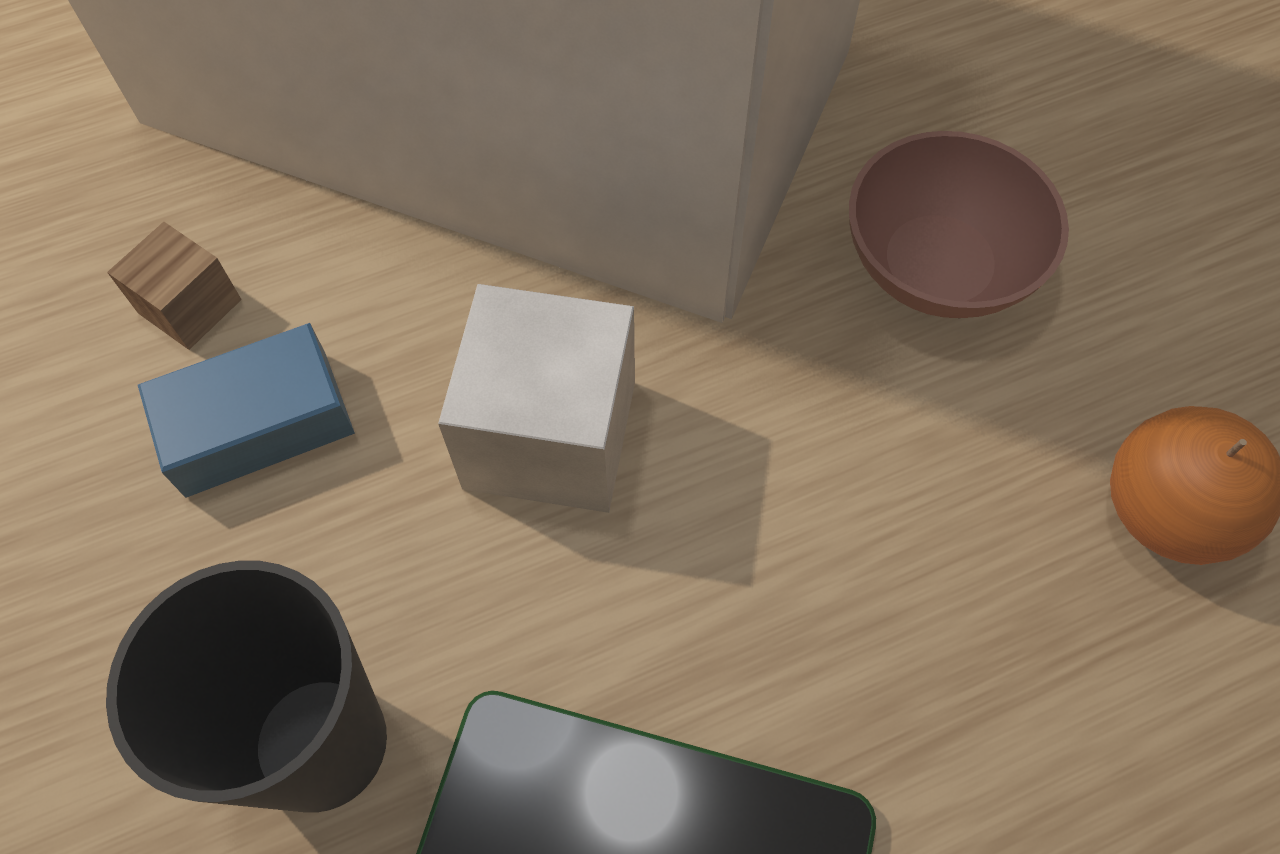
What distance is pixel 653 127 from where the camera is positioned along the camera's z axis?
0.405 meters

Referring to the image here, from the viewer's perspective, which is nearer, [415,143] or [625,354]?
[625,354]

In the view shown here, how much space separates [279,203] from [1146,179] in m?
0.412

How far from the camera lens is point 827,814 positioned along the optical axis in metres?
0.399

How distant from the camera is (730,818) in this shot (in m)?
0.399

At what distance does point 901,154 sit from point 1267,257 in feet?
0.579

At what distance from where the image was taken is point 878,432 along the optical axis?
0.476 m

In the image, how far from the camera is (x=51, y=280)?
51.1cm

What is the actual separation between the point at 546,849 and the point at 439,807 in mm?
41

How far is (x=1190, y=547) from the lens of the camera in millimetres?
417

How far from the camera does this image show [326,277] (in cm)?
51.2

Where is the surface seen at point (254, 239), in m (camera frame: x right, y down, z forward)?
(-0.179, -0.087, 0.521)

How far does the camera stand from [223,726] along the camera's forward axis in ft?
1.276

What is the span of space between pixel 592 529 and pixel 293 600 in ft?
0.444

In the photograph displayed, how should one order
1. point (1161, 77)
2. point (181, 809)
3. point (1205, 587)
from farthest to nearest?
point (1161, 77) > point (1205, 587) > point (181, 809)

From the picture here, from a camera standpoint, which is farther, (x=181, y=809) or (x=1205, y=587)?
(x=1205, y=587)

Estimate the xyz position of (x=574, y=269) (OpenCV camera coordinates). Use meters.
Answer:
(-0.030, -0.072, 0.510)
